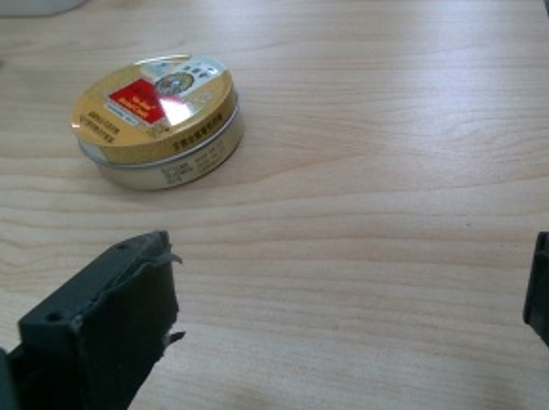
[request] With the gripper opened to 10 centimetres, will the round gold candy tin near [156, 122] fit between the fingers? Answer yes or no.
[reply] Yes
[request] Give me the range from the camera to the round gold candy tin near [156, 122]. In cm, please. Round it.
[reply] 16 centimetres
